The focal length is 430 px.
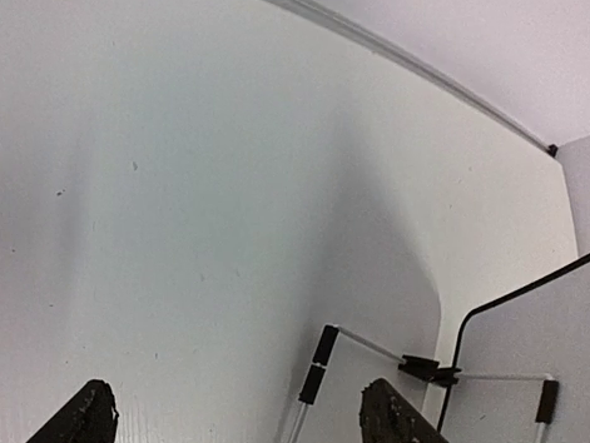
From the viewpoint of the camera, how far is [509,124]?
26.00 inches

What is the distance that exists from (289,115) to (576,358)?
269 mm

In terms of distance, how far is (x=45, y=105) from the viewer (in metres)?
0.21

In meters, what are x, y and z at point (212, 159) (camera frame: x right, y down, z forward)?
(-0.054, -0.040, 0.271)

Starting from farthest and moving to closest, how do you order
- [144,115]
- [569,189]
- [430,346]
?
[569,189] > [430,346] > [144,115]

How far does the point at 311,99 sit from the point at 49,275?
0.793ft

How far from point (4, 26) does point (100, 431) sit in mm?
238

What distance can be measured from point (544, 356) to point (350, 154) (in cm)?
22.1

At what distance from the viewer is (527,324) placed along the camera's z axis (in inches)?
10.87

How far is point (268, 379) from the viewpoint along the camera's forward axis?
0.26m

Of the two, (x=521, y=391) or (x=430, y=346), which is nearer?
(x=521, y=391)

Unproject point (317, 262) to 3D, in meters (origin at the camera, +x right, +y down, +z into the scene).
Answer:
(0.016, 0.029, 0.308)

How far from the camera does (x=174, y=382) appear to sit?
0.23 metres

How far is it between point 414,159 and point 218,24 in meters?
0.23

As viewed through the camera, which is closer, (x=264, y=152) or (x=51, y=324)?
(x=51, y=324)

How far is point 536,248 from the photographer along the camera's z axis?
0.60 m

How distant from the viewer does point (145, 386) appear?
0.21m

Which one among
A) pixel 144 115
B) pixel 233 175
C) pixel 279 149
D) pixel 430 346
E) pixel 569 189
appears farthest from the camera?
pixel 569 189

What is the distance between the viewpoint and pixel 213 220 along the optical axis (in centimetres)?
26.3

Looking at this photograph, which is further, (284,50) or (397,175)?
(397,175)

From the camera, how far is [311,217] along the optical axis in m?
0.31

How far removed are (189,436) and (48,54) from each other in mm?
243

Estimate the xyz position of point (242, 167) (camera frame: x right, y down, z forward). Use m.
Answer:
(-0.035, -0.037, 0.285)
